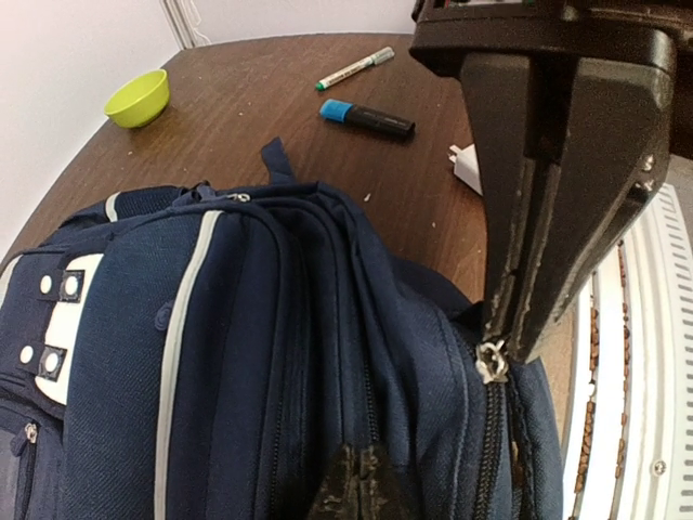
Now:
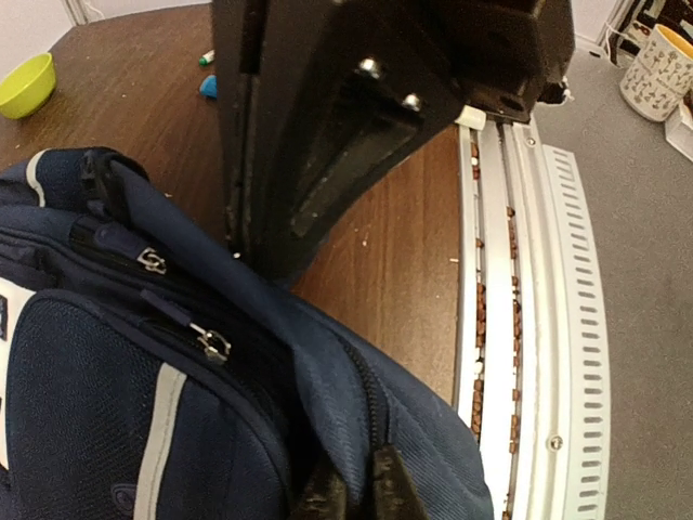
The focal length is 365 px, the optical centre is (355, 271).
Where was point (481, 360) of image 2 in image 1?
[593, 382]
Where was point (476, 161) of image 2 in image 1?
hidden
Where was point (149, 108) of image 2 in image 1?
[269, 126]
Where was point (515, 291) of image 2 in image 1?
[625, 318]
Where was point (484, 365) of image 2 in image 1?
[596, 388]
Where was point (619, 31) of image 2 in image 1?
out of view
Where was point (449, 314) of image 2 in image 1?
[566, 336]
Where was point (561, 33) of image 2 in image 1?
moved
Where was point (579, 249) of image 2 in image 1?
[682, 279]
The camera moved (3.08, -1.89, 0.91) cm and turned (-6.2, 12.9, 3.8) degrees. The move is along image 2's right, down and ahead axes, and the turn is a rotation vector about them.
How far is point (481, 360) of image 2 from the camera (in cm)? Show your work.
In image 1: (593, 382)
Lens distortion: too large to triangulate
Depth ≈ 24.1 cm
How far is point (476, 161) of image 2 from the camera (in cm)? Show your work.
In image 1: hidden, so can't triangulate
Depth ≈ 31.5 cm
